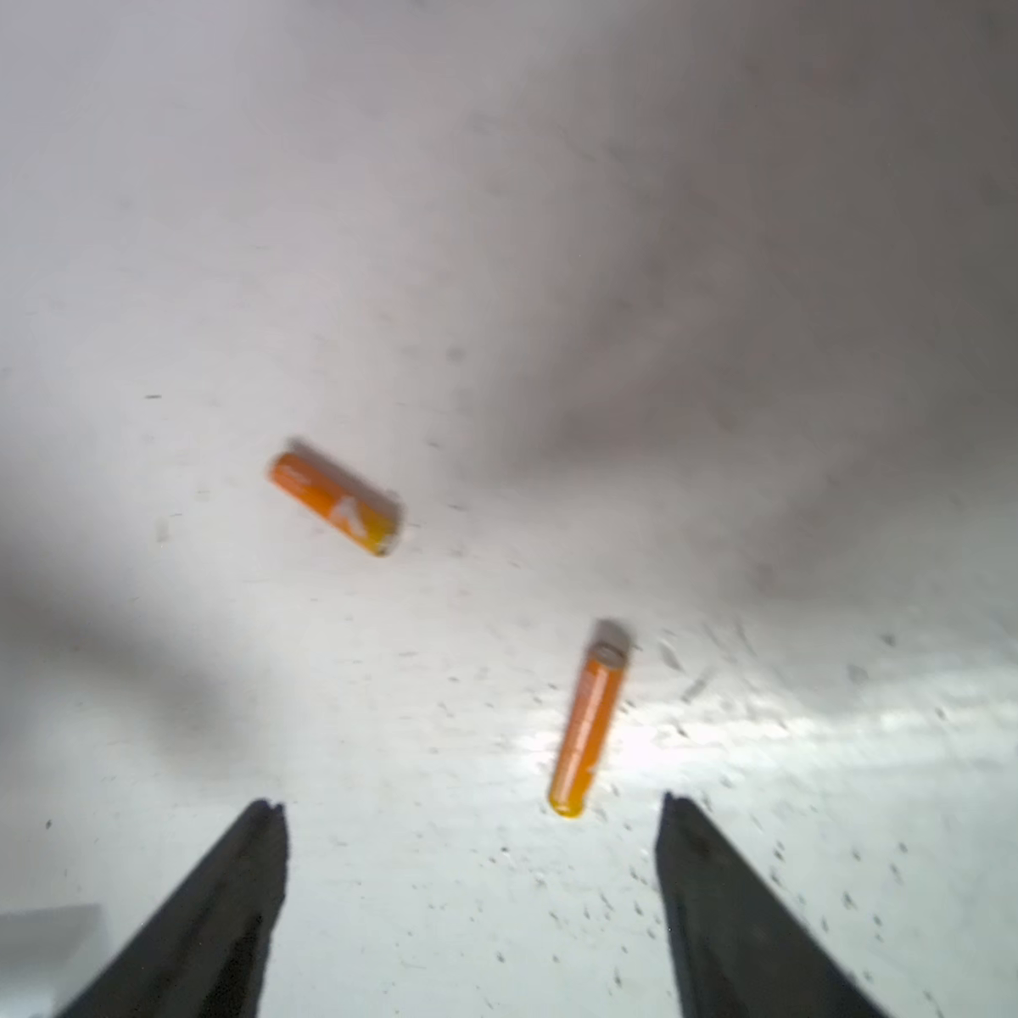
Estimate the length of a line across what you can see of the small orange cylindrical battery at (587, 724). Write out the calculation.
Real size ≈ 4.8 cm
Edge pixels: (561, 815), (611, 644)
Size in pixels = √((611 − 561)² + (815 − 644)²) = 178 px
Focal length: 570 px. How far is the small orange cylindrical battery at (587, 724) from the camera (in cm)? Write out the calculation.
Depth = focal length × real size / size in pixels = 570 × 4.8 / 178 = 15.4 cm
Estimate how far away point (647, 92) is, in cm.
12.0
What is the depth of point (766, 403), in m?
0.120
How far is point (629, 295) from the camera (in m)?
0.128
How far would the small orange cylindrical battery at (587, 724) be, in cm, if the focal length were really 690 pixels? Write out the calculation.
Depth = focal length × real size / size in pixels = 690 × 4.8 / 178 = 18.6 cm
